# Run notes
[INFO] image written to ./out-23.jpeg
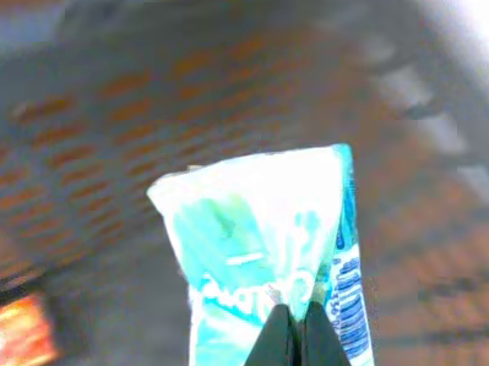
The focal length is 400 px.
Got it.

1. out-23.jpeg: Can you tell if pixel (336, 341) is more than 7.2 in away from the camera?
nope
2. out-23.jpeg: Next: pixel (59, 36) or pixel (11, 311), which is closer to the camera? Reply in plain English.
Closer: pixel (59, 36)
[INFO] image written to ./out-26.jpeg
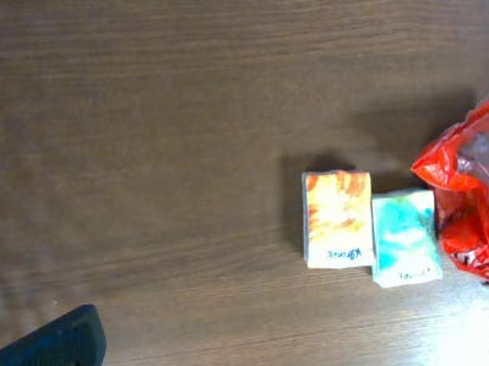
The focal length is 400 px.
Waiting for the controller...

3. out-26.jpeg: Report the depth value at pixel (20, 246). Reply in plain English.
Its depth is about 13.6 in.
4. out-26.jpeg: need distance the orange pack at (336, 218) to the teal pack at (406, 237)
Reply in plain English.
It comes to 2.3 in.
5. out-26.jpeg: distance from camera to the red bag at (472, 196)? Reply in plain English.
11.8 in or so.
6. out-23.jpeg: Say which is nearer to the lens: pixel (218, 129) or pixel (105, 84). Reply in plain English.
Pixel (105, 84) is the nearer one.
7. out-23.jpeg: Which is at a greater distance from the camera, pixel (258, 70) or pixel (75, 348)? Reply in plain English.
Pixel (75, 348) is the more distant one.
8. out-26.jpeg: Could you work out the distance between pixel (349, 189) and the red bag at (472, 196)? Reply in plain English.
Somewhere around 4.0 in.
